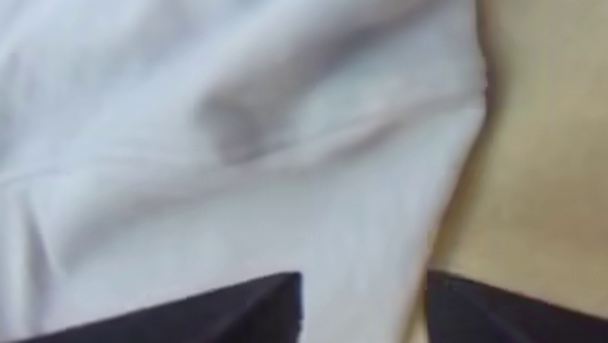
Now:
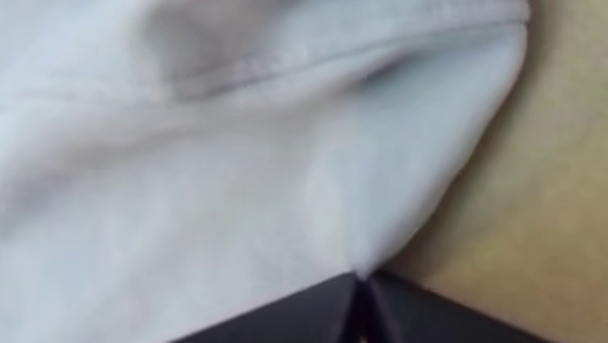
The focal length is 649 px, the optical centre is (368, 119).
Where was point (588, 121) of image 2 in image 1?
[534, 158]
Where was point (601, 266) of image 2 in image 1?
[552, 269]
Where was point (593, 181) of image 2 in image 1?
[541, 204]
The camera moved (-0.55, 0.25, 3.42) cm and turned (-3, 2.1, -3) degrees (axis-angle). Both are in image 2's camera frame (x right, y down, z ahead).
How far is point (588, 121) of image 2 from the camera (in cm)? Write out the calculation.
Match in image 1: (534, 158)
Lens distortion: too large to triangulate
Depth by eye ≈ 9.9 cm
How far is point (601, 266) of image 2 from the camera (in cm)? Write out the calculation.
Match in image 1: (552, 269)
Lens distortion: too large to triangulate
Depth by eye ≈ 10.0 cm
